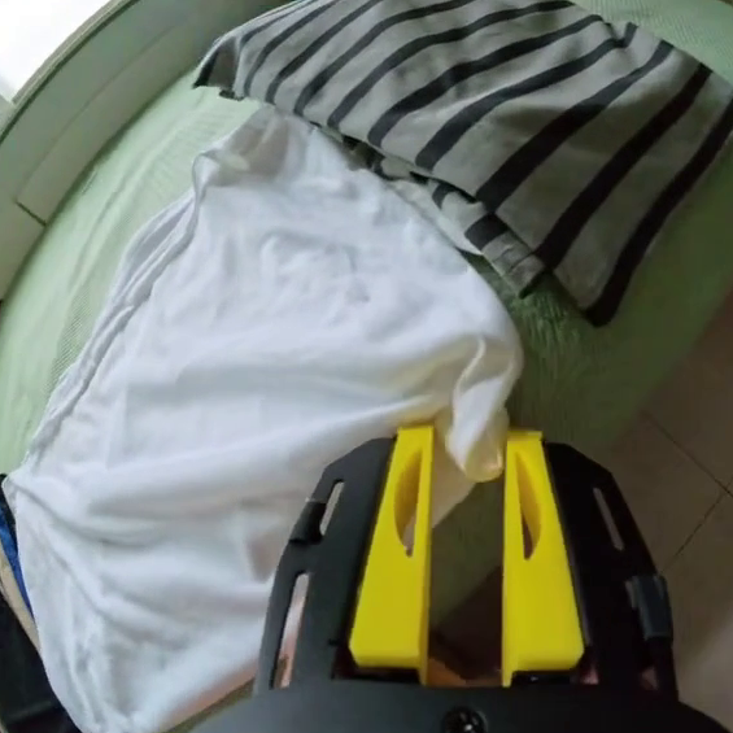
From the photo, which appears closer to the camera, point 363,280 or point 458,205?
point 458,205

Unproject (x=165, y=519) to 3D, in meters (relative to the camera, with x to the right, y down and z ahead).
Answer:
(-0.122, 0.079, 0.188)

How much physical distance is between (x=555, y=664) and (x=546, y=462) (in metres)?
0.06

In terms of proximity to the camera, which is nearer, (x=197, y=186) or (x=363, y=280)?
(x=363, y=280)

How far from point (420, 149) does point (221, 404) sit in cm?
15.2

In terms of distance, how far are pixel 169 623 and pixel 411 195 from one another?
269 millimetres

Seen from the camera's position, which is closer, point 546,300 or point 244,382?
point 546,300

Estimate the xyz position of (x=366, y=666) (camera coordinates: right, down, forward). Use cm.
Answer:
(-0.4, 5.5, 5.3)

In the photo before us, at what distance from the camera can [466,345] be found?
0.430ft

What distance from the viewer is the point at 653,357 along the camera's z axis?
14.6 centimetres

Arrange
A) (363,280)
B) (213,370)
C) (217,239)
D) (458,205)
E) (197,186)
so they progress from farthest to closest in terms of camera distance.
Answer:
(197,186) → (217,239) → (213,370) → (363,280) → (458,205)

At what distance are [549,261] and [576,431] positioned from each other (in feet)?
0.27

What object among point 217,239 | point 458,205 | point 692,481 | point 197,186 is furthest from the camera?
point 692,481

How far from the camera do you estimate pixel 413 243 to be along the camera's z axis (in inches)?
6.46

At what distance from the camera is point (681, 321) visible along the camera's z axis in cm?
14.4

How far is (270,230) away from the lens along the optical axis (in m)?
0.21

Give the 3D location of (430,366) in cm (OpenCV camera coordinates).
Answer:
(2.4, 0.0, 13.7)

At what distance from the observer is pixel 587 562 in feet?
0.20

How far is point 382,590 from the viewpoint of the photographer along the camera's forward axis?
6.6 cm

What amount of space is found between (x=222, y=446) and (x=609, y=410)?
0.631ft

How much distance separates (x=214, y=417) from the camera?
7.45 inches

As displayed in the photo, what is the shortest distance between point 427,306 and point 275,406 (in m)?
0.08

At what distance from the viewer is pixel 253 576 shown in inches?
6.10
